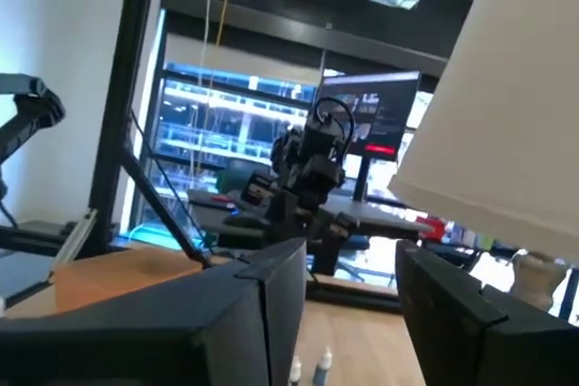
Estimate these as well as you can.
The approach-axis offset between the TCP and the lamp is 4 inches.
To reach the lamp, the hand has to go right.
